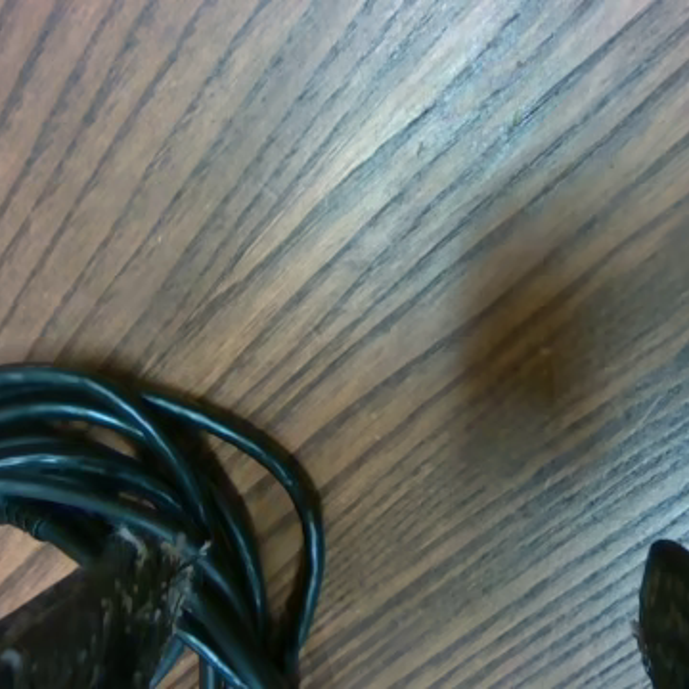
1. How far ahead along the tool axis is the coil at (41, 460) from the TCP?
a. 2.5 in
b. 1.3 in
b. 1.3 in
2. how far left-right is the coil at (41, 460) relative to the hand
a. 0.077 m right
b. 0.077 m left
b. 0.077 m left
